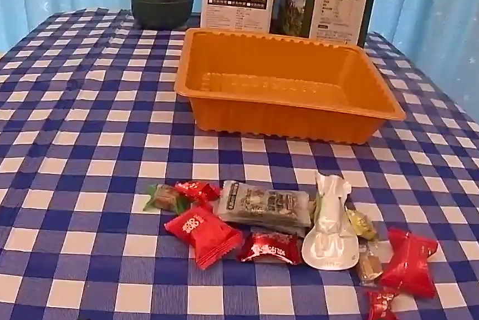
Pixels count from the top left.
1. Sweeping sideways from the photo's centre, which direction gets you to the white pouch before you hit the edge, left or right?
Right
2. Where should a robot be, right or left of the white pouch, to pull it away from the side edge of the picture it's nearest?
Left
